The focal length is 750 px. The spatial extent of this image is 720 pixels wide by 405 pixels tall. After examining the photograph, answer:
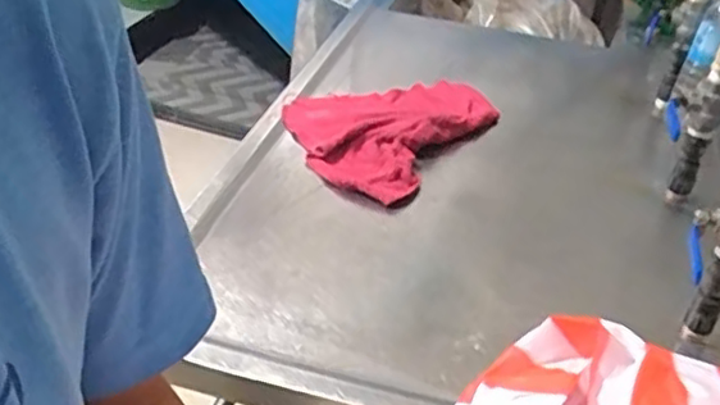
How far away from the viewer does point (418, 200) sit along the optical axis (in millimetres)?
881

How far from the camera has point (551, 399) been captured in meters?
0.389

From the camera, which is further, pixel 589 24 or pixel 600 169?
pixel 589 24

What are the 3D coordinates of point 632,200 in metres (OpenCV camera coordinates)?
(0.343, -0.002, 0.952)

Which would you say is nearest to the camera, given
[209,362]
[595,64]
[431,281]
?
[209,362]

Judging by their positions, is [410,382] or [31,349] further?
[410,382]

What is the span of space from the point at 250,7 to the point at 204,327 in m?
1.952

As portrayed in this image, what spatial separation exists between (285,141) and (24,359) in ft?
2.386

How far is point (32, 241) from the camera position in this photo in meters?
0.255

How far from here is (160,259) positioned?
37.4cm

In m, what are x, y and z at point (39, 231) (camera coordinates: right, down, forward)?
(-0.110, 0.010, 0.259)

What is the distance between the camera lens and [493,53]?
1.258 m

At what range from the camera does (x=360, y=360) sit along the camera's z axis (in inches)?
26.61

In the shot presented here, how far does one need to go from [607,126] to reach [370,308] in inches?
21.26

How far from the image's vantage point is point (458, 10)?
5.285 feet

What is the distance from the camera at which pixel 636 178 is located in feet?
3.233

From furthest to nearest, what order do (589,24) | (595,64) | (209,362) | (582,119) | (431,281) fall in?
1. (589,24)
2. (595,64)
3. (582,119)
4. (431,281)
5. (209,362)

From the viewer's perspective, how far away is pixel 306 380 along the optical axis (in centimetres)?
63.9

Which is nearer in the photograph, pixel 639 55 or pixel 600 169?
pixel 600 169

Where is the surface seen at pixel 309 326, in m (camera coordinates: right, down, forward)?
(-0.047, 0.114, 0.699)

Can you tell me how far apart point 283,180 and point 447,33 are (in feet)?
1.696

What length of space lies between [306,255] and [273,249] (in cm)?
3.5

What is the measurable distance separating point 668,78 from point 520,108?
0.209 m
